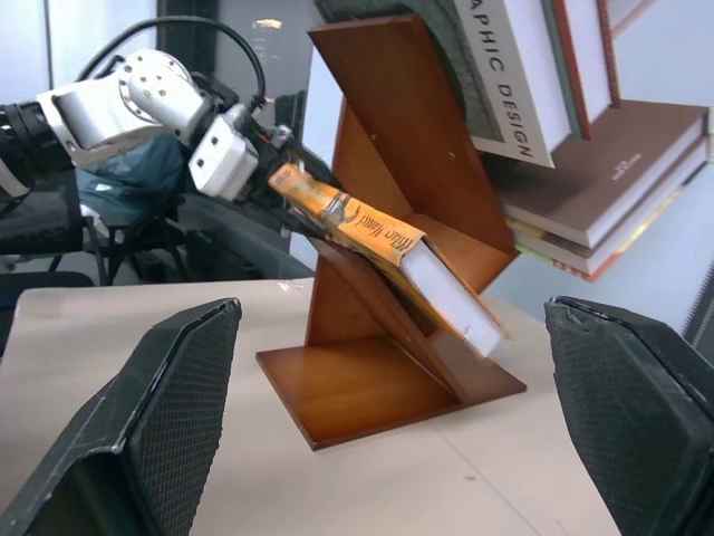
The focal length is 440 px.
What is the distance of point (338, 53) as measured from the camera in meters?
0.390

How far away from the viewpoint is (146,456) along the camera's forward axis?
0.060m

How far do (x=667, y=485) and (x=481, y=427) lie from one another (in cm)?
43.3

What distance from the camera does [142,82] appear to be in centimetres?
35.0

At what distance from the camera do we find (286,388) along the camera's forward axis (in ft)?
1.515

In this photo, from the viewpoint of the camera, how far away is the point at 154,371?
0.220 ft

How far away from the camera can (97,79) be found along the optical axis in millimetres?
360

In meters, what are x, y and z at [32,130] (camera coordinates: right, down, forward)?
(-0.252, -0.110, 0.345)

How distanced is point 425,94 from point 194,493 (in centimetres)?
33.7

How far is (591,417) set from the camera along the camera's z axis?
0.265ft

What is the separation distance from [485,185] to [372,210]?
0.390 ft

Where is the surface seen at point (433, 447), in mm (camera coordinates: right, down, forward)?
(80, 172, 423)

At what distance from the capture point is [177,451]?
6.8cm

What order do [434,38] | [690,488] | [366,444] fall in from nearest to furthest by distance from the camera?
[690,488]
[434,38]
[366,444]

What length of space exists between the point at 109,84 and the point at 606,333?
40.6cm

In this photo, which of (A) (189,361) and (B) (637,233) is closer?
(A) (189,361)

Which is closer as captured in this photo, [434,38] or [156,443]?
[156,443]

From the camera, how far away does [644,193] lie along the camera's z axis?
0.352m

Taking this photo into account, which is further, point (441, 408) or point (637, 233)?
point (441, 408)

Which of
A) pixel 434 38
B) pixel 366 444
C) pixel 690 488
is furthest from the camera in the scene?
pixel 366 444

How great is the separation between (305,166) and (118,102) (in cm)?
16.3

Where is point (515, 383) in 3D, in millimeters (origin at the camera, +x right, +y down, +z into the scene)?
(203, 140, 535)

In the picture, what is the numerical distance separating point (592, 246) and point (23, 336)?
0.588 meters
